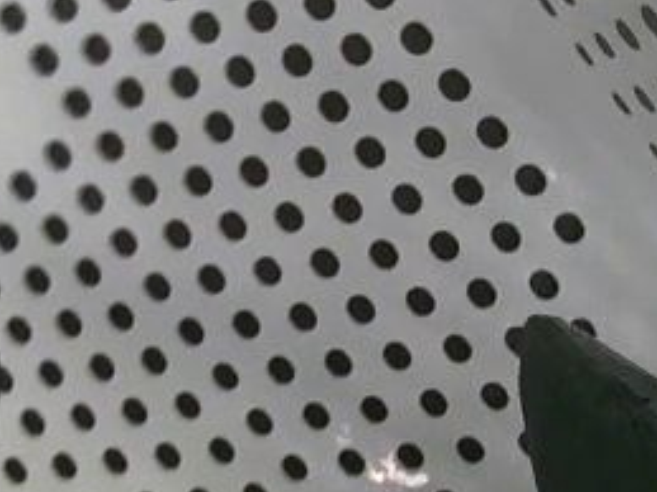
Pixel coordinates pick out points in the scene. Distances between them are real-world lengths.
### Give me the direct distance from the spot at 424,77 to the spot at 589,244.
46 mm

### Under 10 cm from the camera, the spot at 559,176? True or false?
False

